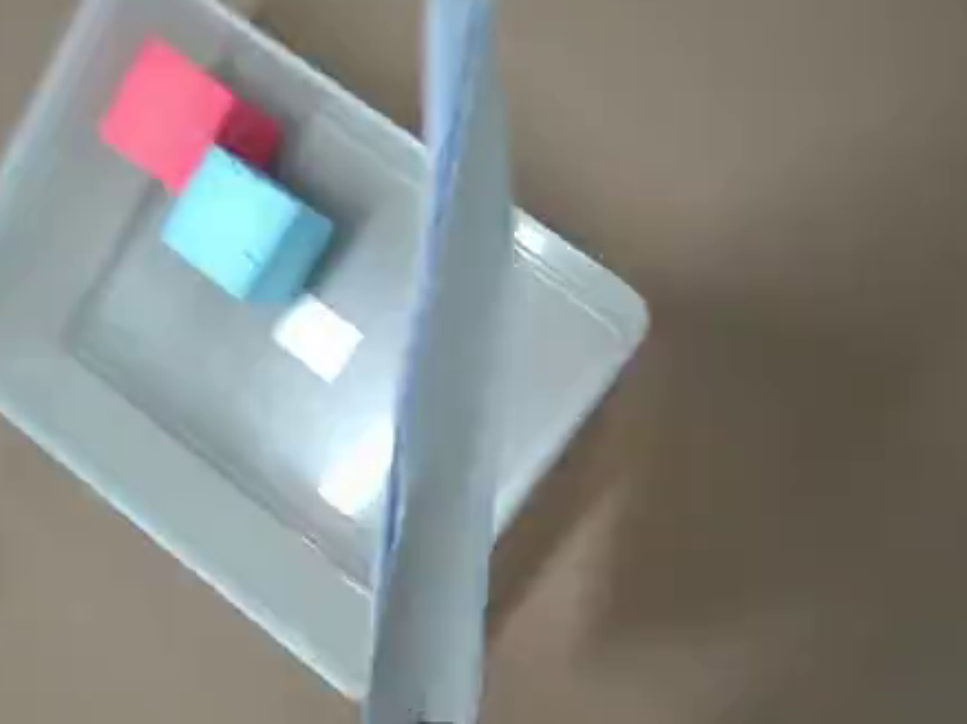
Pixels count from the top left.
(1) Does a 3 cm opening suffice to grasp the blue block located at 232,224 across its width? (yes/no)
Solution: No
(2) What distance is the paper from the camera at? (in cm) Leave out the unit.
Solution: 15.3
(3) Looking at this photo, what's the depth of the red block located at 168,113? (in cm) Leave out the unit.
Solution: 46.3
